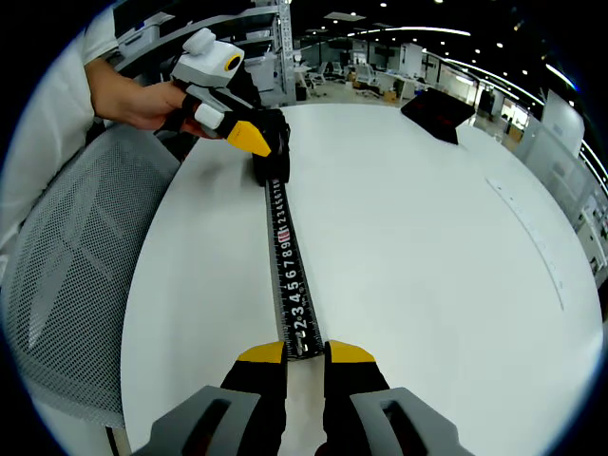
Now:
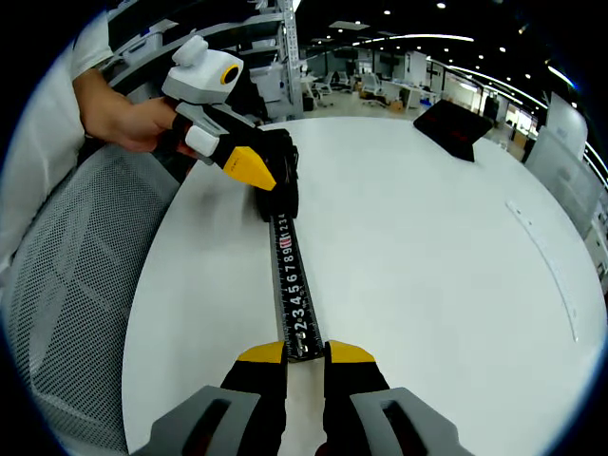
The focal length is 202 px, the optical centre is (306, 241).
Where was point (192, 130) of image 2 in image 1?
[201, 107]
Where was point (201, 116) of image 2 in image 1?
[208, 96]
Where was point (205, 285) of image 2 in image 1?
[207, 241]
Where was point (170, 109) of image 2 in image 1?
[180, 91]
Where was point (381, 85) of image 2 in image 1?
[375, 76]
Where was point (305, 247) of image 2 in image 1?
[296, 207]
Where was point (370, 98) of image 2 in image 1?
[363, 88]
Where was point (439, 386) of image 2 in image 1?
[424, 330]
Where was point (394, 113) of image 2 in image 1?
[388, 103]
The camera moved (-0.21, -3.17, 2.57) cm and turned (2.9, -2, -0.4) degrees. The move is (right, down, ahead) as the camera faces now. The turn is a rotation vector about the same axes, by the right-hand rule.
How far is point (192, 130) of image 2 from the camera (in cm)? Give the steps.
Same point in image 1: (201, 107)
Lens distortion: too large to triangulate
Depth ≈ 14.4 cm
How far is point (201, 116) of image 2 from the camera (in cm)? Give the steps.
Same point in image 1: (208, 96)
Lens distortion: too large to triangulate
Depth ≈ 15.1 cm
